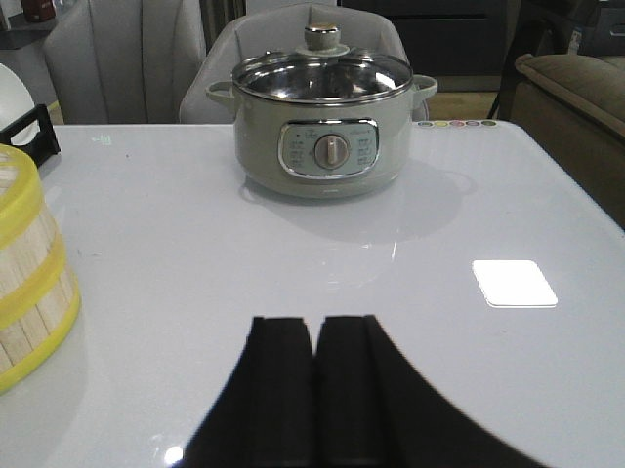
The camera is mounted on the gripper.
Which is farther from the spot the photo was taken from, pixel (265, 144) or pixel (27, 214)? Pixel (265, 144).
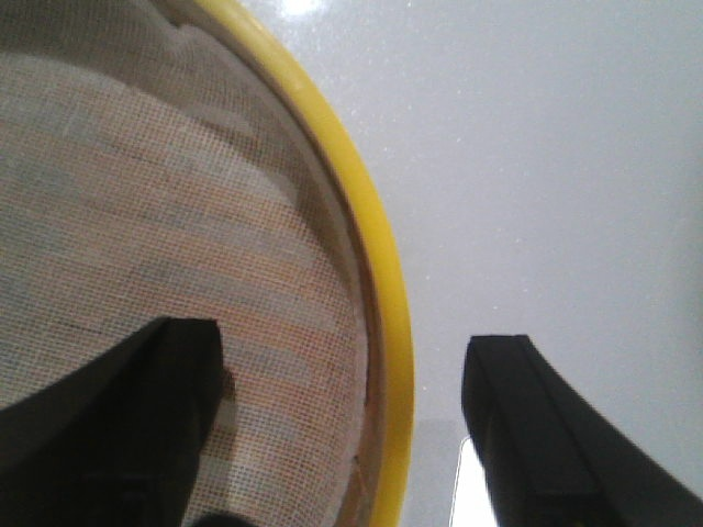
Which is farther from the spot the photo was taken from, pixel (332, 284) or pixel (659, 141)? Pixel (659, 141).
